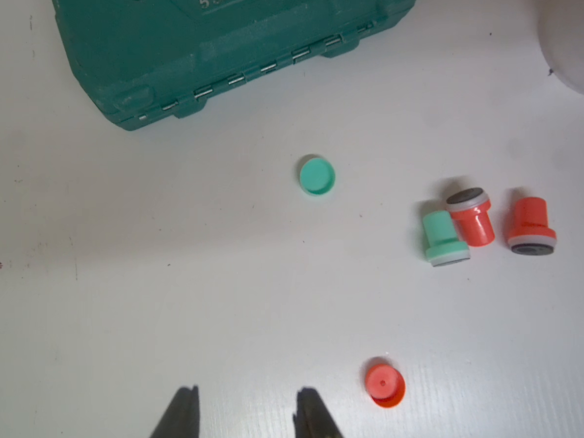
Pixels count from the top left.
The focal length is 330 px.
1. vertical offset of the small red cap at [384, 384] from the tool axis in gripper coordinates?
11.6 cm down
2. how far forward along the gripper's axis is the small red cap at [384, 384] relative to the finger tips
9.7 cm
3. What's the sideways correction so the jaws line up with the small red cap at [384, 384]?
9.7 cm right
